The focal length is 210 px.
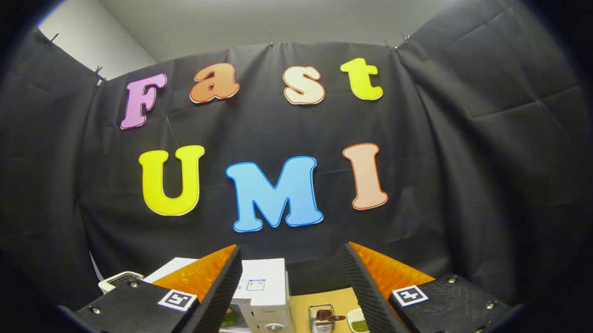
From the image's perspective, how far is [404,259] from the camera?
710 millimetres

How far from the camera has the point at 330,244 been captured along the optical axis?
0.714 meters

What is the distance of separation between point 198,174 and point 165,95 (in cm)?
45.5

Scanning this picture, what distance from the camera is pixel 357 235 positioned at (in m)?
0.730

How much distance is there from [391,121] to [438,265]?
0.806 meters

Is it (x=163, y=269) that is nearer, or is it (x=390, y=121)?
(x=163, y=269)

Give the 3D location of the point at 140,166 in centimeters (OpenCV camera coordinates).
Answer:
(-63.8, 0.2, 64.9)

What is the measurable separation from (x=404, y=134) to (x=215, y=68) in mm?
925

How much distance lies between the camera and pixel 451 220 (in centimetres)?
65.0

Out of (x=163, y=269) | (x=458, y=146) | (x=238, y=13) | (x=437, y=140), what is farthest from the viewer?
(x=238, y=13)

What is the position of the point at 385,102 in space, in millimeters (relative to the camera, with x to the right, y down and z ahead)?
(426, -344, 854)

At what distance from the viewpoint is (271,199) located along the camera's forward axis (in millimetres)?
720

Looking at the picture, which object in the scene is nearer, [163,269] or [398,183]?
[163,269]

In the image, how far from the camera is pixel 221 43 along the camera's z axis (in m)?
1.638

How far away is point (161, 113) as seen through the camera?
70.5 cm

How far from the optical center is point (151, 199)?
0.634 metres

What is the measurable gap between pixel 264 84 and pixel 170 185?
613mm

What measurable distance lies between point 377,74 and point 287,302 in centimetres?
112.2

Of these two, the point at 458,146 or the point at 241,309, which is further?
the point at 458,146

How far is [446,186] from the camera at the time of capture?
69.5cm

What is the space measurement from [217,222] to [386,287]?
698 millimetres

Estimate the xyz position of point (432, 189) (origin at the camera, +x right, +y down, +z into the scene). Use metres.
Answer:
(0.596, 0.118, 0.739)

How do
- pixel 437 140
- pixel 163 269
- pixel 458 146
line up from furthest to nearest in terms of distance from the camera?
pixel 437 140 > pixel 458 146 > pixel 163 269
